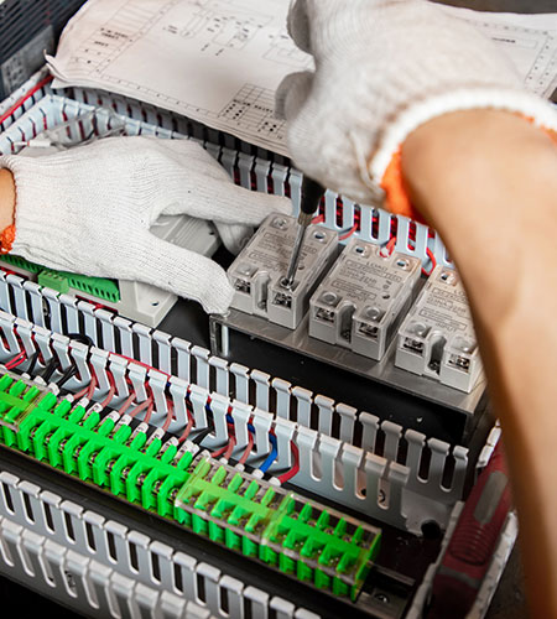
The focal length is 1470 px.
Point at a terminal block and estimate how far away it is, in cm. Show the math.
Location: (277, 526)
Edges: (183, 487), (369, 568)
Size in the image = sqrt((369 - 183)**2 + (568 - 487)**2) = 203 px
Physical size ~ 10.5 cm
Distance from the camera = focal length * physical size / size in the image = 1470 * 10.5 / 203 = 76.0 cm
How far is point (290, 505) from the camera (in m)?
0.77
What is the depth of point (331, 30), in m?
0.68
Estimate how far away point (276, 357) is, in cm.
88.2
